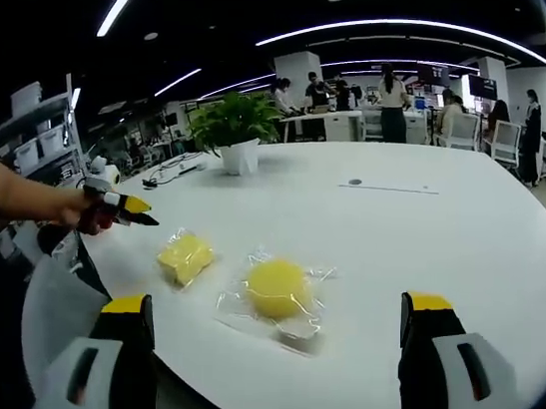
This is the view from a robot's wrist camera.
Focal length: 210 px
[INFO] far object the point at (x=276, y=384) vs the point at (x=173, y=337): the point at (x=173, y=337)
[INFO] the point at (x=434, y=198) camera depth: 0.420 m
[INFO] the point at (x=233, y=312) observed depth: 0.260 m
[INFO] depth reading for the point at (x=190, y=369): 0.179 m
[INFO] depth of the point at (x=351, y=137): 3.025 m
